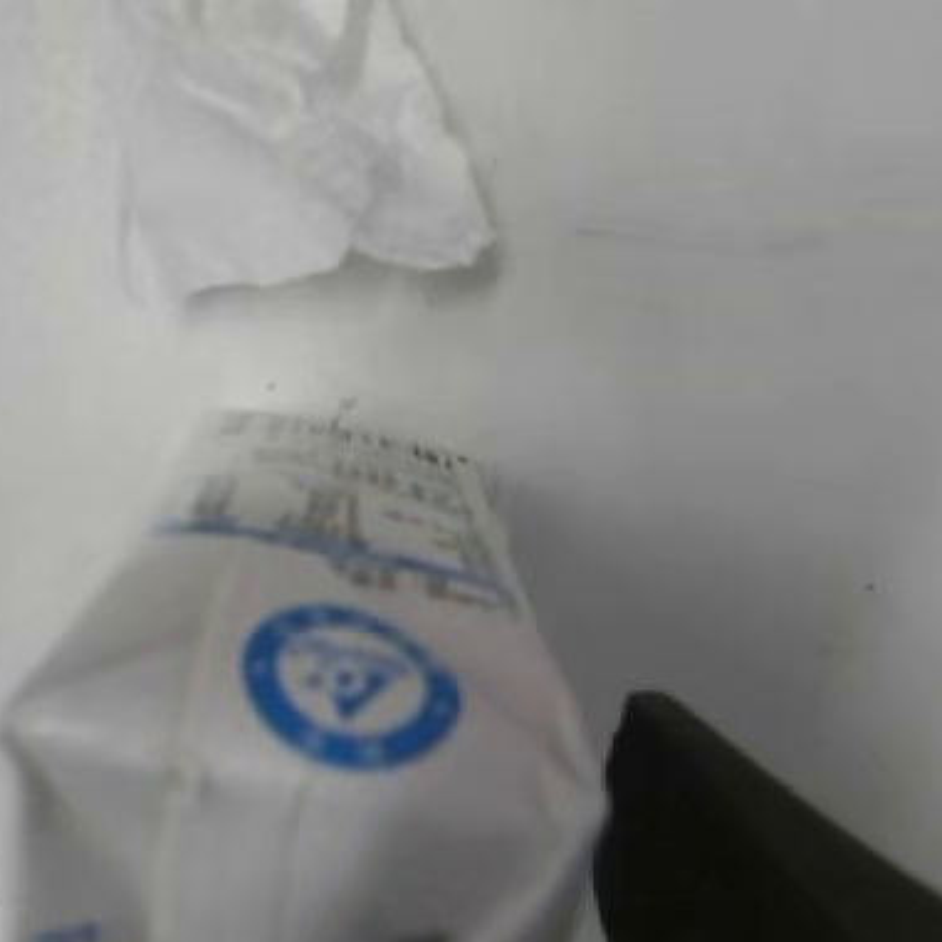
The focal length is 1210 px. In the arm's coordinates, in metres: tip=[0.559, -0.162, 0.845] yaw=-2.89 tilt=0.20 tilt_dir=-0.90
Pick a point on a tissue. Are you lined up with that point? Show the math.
Tissue: pixel (290, 147)
Going straight down, the gripper lands at: (292, 802)
Gap right in the picture ≈ -0.002 m
Gap up in the picture ≈ 0.065 m
Picture right, in the arm's axes = (cos(yaw), sin(yaw)) = (cos(-2.89), sin(-2.89)) = (-0.969, -0.249)
Picture up, in the arm's axes = (-sin(yaw), cos(yaw)) = (0.249, -0.969)
Move = gap right × picture right + gap up × picture up = -0.002 × (-0.969, -0.249) + 0.065 × (0.249, -0.969) = (0.018, -0.062) m
New position = tip + move = (0.559, -0.162) + (0.018, -0.062) = (0.577, -0.224) m
Length of the move = √(0.018² + (-0.062)²) = 0.065 m
Lined up (within 0.02 m)? 0.065 ≥ 0.02, so no
